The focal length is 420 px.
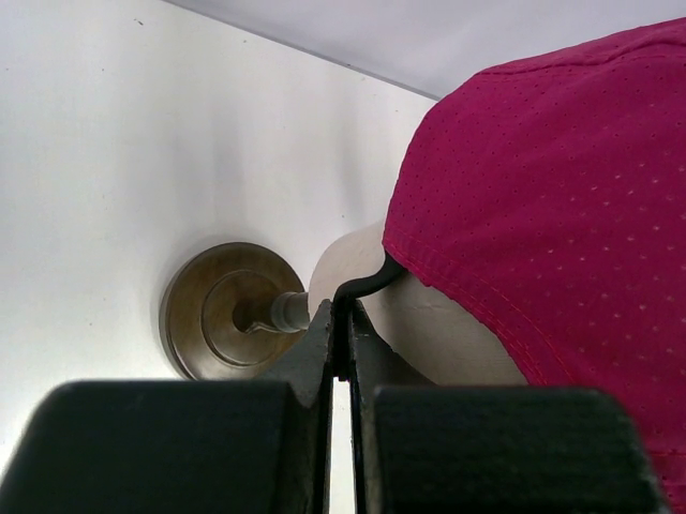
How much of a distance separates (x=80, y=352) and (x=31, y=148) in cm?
17.5

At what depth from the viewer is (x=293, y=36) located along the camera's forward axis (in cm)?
54.0

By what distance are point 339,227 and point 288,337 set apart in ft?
0.550

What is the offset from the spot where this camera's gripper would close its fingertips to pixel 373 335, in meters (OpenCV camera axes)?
(0.009, 0.002, -0.040)

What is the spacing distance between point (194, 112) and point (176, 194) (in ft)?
0.310

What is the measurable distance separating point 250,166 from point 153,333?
0.207 meters

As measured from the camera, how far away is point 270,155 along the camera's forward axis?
0.493 meters

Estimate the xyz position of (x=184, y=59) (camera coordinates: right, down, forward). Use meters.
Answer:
(-0.173, -0.215, 0.444)

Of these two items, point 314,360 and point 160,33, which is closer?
point 314,360

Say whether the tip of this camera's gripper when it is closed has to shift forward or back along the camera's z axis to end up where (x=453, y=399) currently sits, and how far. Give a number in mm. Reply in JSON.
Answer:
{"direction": "back", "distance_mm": 116}

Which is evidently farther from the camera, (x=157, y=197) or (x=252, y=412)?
(x=157, y=197)

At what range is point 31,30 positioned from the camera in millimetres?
359

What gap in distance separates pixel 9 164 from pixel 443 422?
1.380 ft

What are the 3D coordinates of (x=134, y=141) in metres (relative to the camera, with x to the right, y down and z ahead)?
(-0.203, -0.114, 0.398)

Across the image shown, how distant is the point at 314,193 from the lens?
52.6 centimetres

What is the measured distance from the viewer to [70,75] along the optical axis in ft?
1.220

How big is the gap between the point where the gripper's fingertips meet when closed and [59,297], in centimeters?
30.2

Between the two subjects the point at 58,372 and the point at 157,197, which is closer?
the point at 58,372

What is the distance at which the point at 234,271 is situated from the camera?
416 millimetres

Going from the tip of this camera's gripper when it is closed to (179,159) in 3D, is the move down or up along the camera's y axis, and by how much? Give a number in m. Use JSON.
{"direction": "up", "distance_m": 0.121}

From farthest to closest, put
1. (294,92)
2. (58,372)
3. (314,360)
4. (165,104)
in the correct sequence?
(294,92) → (165,104) → (58,372) → (314,360)

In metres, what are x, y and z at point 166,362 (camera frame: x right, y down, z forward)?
(-0.166, 0.094, 0.385)

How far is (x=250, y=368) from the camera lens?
16.05 inches

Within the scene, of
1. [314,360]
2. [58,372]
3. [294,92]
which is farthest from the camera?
[294,92]

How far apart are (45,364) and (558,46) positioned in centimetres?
77.0

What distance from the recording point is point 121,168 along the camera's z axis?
1.269 ft

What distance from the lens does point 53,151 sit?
0.354 meters
